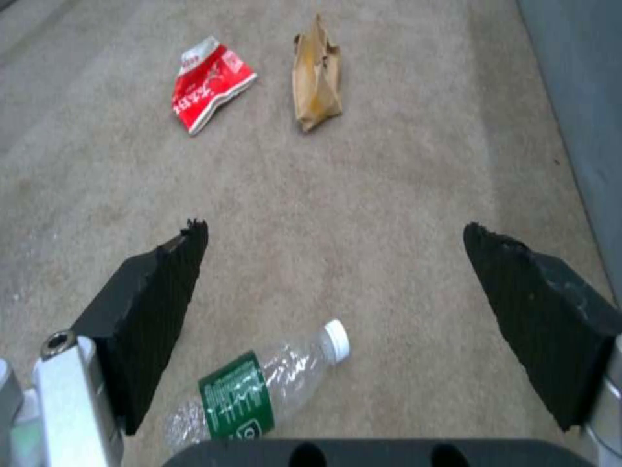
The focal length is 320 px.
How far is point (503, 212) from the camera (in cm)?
44.4
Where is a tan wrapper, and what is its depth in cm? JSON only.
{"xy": [315, 77], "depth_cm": 51.4}
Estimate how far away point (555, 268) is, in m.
0.088
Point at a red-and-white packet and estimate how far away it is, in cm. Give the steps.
Position in the image: (209, 83)
Opposite edges: (172, 109), (235, 53)
Size in the image = √((235 - 172)² + (109 - 53)²) = 84 px
Real size ≈ 15.0 cm
Depth = focal length · real size / size in the image = 320 · 15.0 / 84 = 57.1 cm
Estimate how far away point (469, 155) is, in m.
0.500
